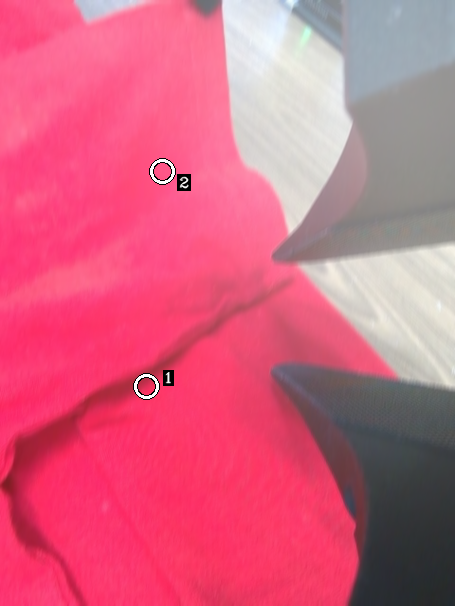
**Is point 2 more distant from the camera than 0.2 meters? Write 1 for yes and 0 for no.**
0

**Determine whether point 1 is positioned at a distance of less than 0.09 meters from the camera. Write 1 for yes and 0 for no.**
0

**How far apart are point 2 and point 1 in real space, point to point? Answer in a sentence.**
A straight line from point 2 to point 1 would be 0.097 meters long.

